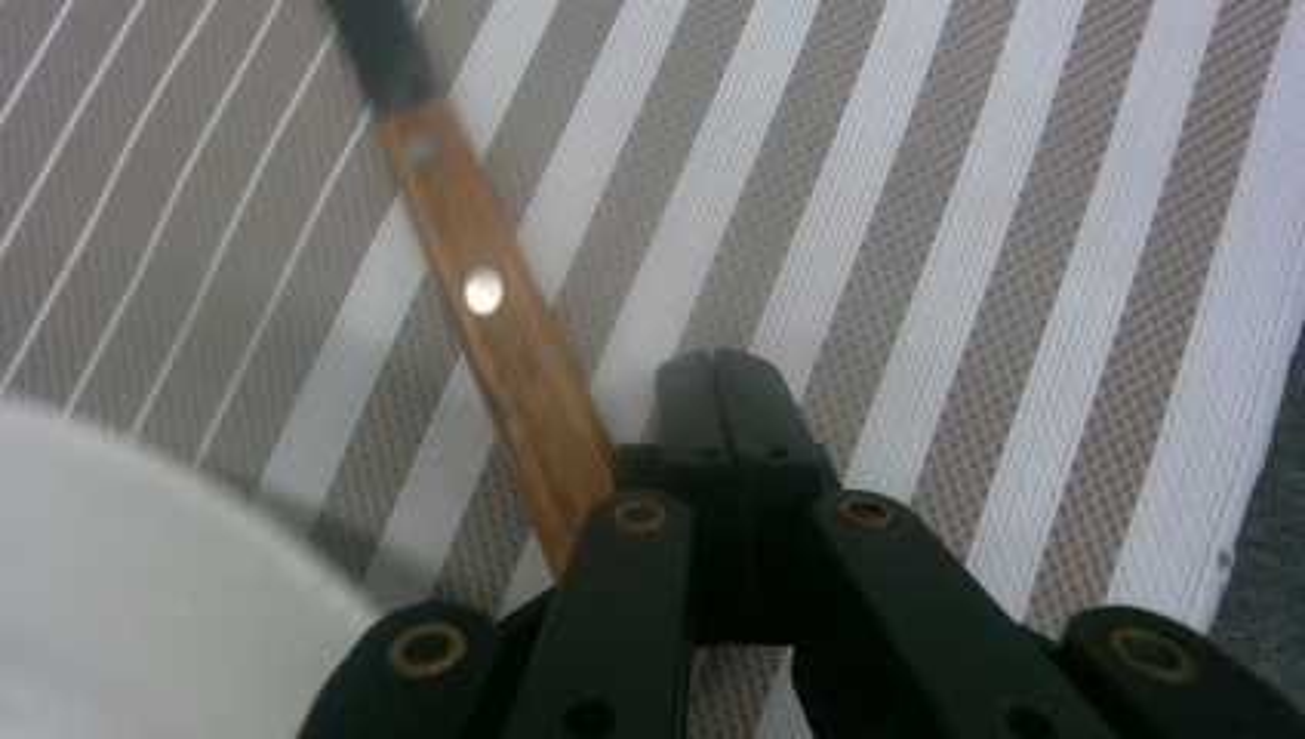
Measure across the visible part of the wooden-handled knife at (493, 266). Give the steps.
Real size ≈ 1.1 cm
Edge pixels: (445, 287), (522, 255)
Size in the image = √((522 - 445)² + (287 - 255)²) = 83 px
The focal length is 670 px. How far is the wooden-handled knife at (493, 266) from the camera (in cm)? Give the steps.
Distance = focal length × real size / size in the image = 670 × 1.1 / 83 = 8.9 cm
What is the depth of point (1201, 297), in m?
0.114
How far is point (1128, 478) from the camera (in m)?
0.110
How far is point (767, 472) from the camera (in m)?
0.074
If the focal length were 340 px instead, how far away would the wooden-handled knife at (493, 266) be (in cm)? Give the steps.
Distance = focal length × real size / size in the image = 340 × 1.1 / 83 = 4.5 cm
